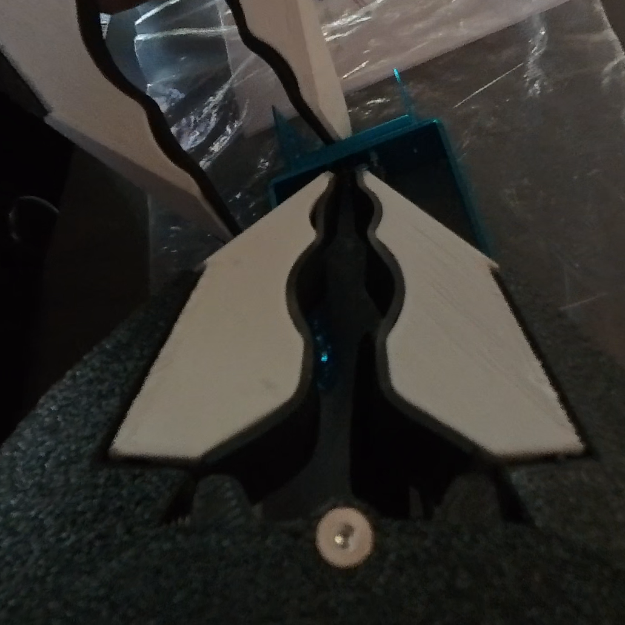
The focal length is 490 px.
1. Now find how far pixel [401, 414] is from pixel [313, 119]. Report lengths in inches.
Straight line: 3.9 in.
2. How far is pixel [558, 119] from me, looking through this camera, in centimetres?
14.0 cm, roughly.
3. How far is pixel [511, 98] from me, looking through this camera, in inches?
It's 5.8 in away.
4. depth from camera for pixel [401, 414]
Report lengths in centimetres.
It's roughly 7.2 cm from the lens.
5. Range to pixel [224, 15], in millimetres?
It's about 196 mm away.
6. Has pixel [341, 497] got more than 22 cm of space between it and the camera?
No
